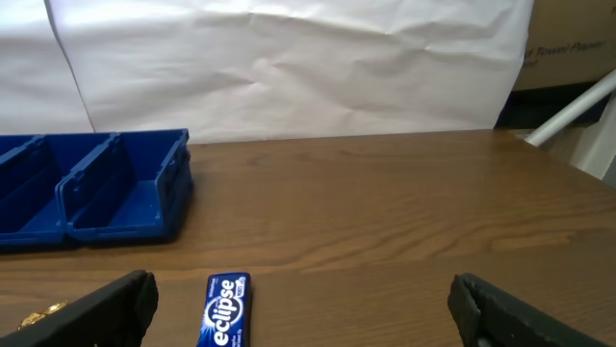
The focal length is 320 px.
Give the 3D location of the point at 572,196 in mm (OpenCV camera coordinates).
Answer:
(388, 28, 456)

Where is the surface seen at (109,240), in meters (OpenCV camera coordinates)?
(-0.213, 0.069, 0.339)

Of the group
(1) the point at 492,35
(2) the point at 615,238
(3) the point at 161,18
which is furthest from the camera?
(1) the point at 492,35

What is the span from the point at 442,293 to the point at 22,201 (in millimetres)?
494

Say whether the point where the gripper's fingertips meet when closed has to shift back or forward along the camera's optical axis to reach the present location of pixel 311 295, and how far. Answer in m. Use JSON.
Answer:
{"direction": "forward", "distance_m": 0.202}

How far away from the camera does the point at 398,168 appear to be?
0.53 meters

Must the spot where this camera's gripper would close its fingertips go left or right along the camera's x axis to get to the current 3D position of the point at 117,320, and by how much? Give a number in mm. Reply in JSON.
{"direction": "left", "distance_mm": 47}

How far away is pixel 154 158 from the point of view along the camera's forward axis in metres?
0.46

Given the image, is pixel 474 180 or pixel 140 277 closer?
pixel 140 277

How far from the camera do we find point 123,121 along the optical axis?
560 millimetres

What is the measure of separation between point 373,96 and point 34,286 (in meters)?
0.57

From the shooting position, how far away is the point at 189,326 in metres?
0.27

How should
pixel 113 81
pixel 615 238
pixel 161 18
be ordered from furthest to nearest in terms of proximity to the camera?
pixel 113 81
pixel 161 18
pixel 615 238

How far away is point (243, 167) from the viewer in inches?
20.79

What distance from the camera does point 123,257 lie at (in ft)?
1.13

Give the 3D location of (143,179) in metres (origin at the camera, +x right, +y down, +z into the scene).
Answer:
(-0.247, 0.005, 0.477)

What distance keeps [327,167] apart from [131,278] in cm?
45.4

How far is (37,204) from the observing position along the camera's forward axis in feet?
1.33

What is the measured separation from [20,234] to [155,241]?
0.13 meters

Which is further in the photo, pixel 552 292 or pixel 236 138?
pixel 236 138

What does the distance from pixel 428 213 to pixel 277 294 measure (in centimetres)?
23.1

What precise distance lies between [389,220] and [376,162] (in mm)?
163

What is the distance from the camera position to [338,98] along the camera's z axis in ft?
1.98

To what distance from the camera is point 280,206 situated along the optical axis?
42.9cm

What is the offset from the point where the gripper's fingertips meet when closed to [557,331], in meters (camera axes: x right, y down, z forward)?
(0.051, 0.001, -0.036)

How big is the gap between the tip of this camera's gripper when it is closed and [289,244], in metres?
0.27

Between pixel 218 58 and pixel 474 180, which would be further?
pixel 218 58
